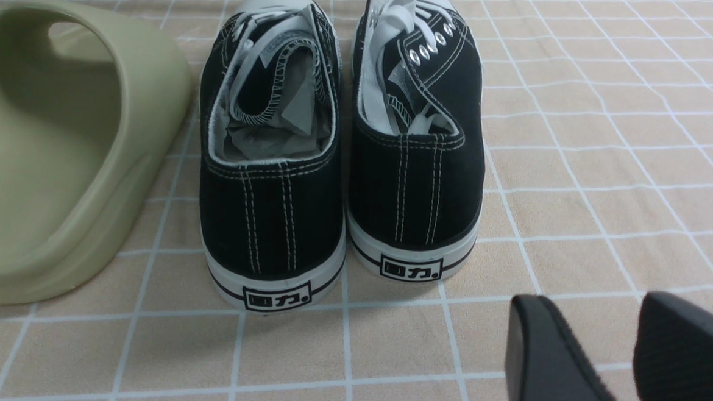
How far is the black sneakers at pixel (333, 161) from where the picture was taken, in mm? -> The camera is 247 millimeters from the black sneakers at pixel (333, 161).
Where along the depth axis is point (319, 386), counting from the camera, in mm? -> That's 242 millimeters.
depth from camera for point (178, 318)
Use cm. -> It's about 27.4 centimeters away.
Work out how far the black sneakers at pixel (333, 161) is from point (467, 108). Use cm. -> ~6.5 centimeters
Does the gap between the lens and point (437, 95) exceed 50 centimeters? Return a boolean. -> False
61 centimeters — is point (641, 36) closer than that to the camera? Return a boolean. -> True
